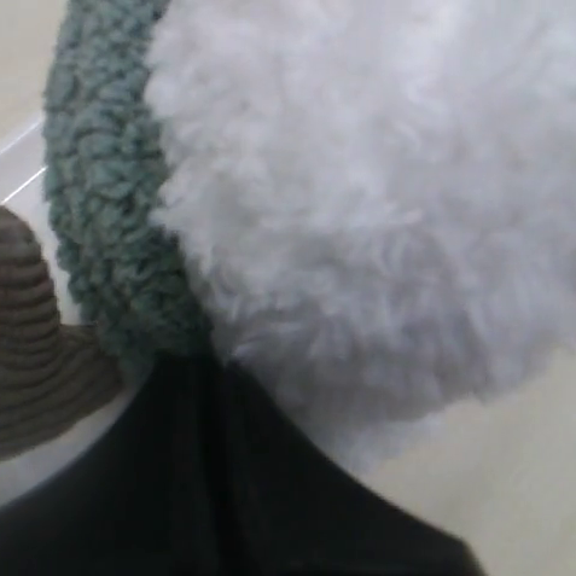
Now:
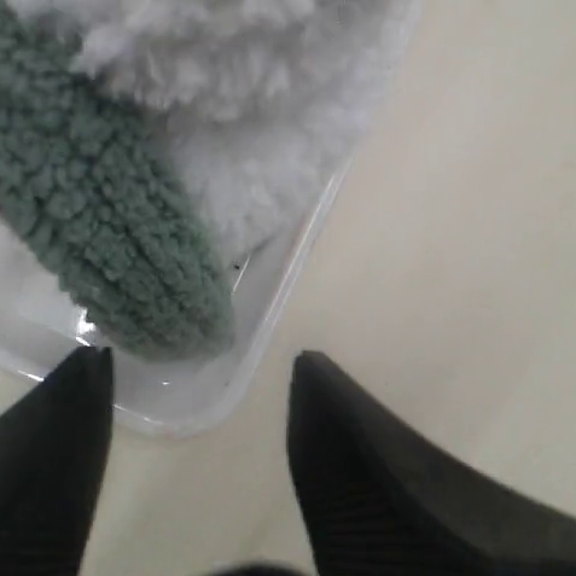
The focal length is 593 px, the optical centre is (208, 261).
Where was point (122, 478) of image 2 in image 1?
out of view
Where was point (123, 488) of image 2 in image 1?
out of view
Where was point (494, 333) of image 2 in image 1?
out of view
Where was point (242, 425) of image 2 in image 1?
out of view
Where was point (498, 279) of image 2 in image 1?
out of view
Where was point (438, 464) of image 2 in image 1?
on the gripper
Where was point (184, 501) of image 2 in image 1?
out of view
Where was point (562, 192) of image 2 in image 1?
out of view
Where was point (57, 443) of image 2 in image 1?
on the gripper
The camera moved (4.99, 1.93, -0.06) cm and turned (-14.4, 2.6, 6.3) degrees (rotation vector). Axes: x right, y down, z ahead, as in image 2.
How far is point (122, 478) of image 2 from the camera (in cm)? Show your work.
Same point in image 1: out of view, so can't triangulate
Estimated depth ~ 23.4 cm
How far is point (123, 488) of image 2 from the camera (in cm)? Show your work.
Same point in image 1: out of view, so can't triangulate
Estimated depth ~ 23.4 cm
